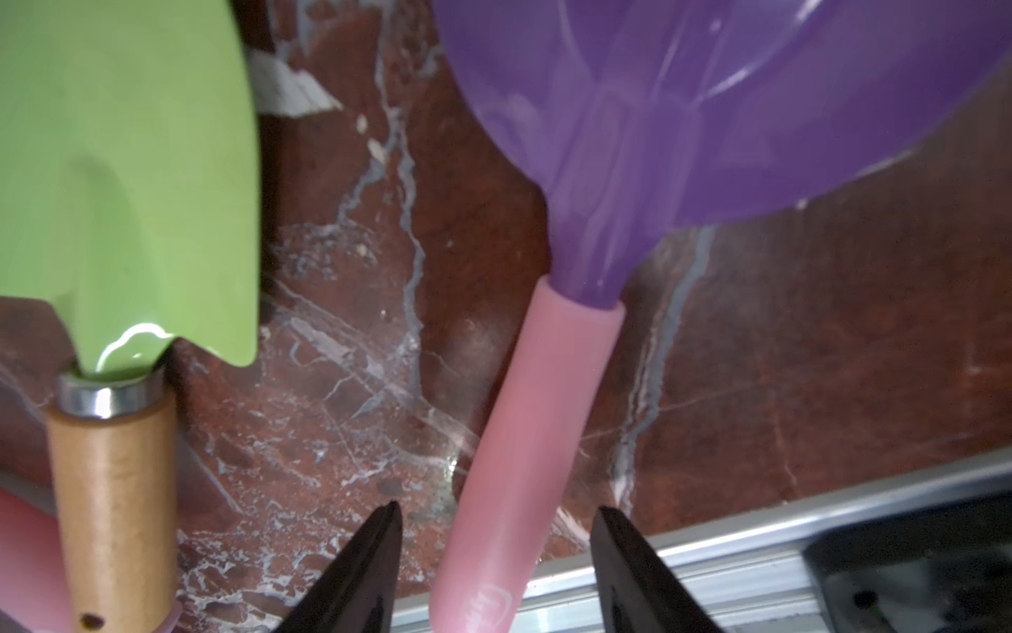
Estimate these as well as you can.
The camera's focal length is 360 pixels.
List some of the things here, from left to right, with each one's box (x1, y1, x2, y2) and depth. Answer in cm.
- green trowel wooden handle: [47, 385, 177, 633], 8.8 cm
- pink handle: [429, 277, 625, 633], 7.7 cm

